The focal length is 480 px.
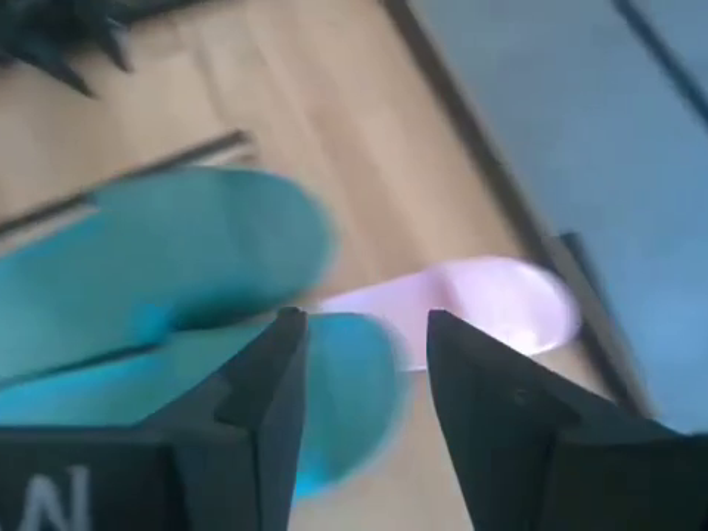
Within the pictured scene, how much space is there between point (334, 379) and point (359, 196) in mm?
284

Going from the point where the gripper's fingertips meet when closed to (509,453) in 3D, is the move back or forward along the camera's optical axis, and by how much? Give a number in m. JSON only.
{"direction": "back", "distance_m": 0.039}

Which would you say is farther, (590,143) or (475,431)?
(590,143)

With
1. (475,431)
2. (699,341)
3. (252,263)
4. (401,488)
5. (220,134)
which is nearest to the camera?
(475,431)

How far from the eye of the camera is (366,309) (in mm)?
453

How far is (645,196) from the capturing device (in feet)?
5.147

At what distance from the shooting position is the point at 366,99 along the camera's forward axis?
1.815ft

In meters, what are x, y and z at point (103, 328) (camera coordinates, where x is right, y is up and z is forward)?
(-0.154, -0.039, 0.281)

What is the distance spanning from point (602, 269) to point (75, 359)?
1.509 metres

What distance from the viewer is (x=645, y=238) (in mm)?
1526

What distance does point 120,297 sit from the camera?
0.938ft

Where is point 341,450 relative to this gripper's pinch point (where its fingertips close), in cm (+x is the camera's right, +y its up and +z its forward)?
(-0.9, -8.2, 14.9)

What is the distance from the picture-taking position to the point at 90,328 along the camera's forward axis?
0.920 ft

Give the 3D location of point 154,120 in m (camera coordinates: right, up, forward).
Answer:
(-0.224, 0.163, 0.517)

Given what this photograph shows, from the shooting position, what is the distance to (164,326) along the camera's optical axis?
28.0 cm

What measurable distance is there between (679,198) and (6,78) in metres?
1.774

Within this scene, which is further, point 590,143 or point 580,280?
point 590,143

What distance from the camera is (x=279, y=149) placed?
0.522 meters

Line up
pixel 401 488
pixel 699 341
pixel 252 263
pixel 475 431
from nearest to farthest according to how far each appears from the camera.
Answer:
pixel 475 431 → pixel 252 263 → pixel 401 488 → pixel 699 341

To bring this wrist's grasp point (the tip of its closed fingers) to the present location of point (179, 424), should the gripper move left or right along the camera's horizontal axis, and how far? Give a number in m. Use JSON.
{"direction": "left", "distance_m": 0.023}

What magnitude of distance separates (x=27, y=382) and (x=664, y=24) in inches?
86.76

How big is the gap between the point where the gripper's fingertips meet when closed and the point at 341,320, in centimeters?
18.0

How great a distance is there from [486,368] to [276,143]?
0.481 metres

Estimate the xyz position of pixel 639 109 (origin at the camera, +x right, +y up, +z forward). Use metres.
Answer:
(0.949, 0.520, 1.666)

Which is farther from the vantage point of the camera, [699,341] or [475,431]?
[699,341]

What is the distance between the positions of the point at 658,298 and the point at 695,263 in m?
0.178

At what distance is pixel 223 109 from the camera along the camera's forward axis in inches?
20.87
